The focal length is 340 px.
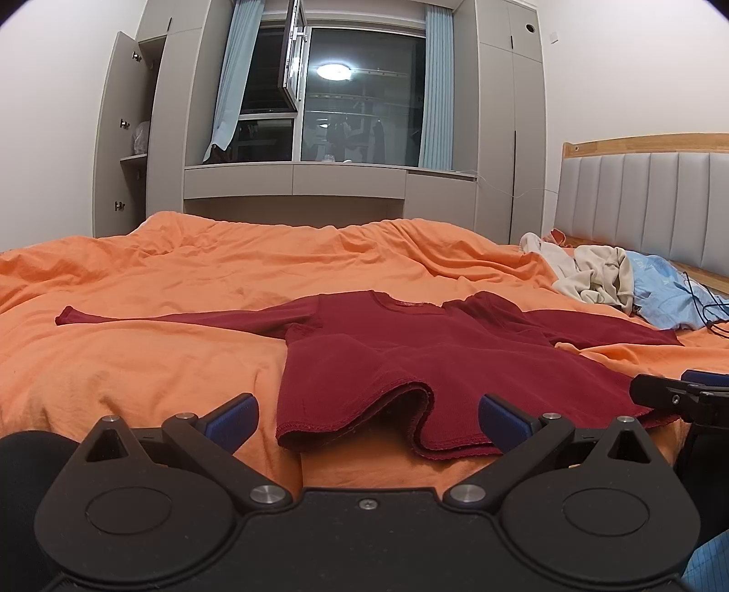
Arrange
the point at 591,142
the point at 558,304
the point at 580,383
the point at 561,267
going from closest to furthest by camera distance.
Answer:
1. the point at 580,383
2. the point at 558,304
3. the point at 561,267
4. the point at 591,142

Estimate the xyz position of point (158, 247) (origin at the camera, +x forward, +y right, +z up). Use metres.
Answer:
(1.045, -0.759, 0.240)

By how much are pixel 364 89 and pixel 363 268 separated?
2290 mm

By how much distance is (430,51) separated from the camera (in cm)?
205.6

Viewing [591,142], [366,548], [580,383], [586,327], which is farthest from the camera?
[591,142]

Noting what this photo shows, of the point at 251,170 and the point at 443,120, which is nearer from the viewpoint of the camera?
the point at 251,170

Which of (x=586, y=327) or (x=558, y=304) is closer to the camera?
(x=586, y=327)

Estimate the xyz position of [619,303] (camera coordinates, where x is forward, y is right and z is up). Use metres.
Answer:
(0.713, 0.654, 0.027)

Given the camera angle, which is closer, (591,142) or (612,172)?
(612,172)

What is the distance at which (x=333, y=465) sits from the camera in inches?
7.40

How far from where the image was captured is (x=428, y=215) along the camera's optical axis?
78.86 inches

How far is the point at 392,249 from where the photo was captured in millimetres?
1093

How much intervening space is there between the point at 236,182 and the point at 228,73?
100.9 centimetres

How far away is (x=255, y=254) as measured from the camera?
3.510 ft

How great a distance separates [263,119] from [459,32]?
1696mm

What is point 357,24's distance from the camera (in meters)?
2.077

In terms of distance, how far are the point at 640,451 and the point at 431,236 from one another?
3.523 feet

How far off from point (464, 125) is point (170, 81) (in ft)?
6.572

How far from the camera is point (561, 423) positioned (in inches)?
3.40

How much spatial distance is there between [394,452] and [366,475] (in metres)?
0.023

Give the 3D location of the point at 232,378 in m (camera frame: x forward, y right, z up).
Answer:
(0.249, -0.107, -0.050)

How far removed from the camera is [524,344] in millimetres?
453

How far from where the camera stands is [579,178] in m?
1.378
